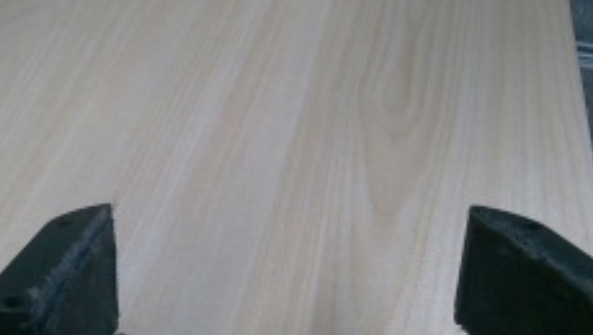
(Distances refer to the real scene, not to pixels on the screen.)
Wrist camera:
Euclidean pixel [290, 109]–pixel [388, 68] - 2 inches
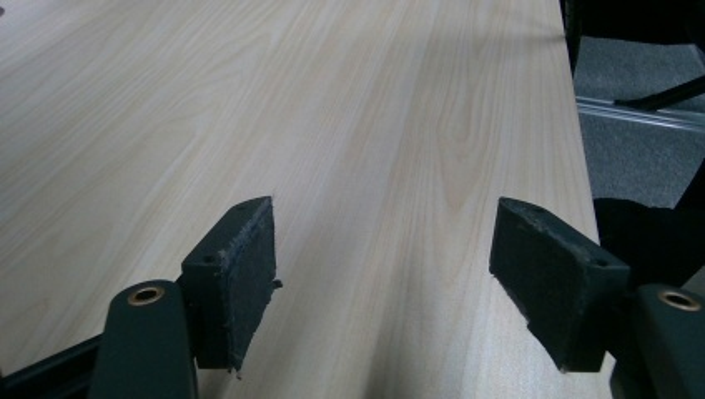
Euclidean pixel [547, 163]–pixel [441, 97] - 3 inches
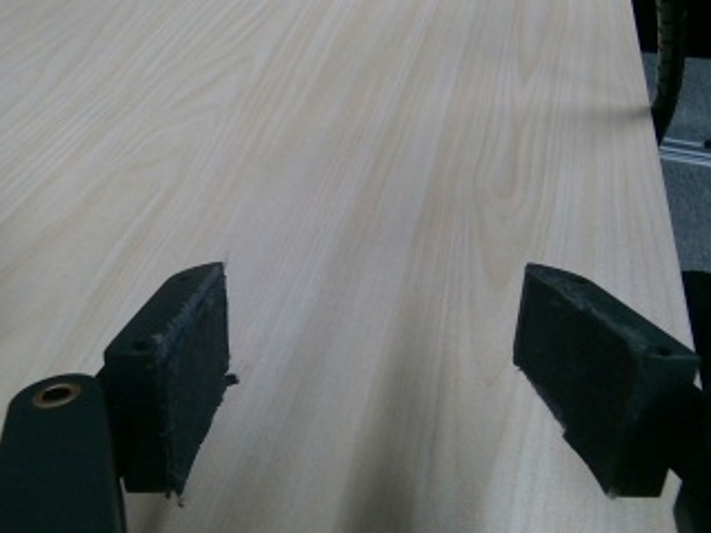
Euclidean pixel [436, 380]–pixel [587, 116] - 7 inches
